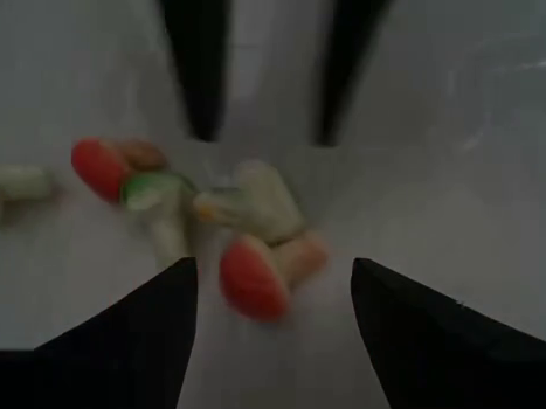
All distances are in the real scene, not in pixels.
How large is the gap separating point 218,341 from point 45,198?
9.1cm

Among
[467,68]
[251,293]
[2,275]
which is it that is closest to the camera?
[251,293]

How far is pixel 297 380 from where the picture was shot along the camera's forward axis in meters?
0.116

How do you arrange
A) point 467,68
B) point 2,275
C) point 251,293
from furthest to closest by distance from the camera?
point 467,68
point 2,275
point 251,293

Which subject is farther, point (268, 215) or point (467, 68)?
point (467, 68)

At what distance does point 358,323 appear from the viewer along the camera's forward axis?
0.111 m

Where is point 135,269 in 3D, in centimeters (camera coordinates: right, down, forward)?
(-4.9, 2.3, 13.1)

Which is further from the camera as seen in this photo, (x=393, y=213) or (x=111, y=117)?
(x=111, y=117)

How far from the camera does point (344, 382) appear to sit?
11.6 cm

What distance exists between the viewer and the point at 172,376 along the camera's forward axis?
0.256 ft

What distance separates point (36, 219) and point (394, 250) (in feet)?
0.439

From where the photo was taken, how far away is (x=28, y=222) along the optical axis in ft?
0.462

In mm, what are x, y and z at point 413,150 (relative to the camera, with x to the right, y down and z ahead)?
(51, -20, 143)

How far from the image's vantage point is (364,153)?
144mm

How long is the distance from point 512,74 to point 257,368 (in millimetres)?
143

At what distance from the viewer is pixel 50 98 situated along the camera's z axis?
16.3 cm

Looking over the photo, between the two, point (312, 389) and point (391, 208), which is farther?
point (391, 208)

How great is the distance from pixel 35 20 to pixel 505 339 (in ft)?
0.740

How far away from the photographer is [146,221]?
12.0cm

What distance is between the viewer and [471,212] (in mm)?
134

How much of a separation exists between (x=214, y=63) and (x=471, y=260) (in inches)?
3.99

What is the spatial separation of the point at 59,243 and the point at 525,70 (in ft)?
0.620

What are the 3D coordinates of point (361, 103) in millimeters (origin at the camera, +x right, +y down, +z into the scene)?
(34, -39, 151)
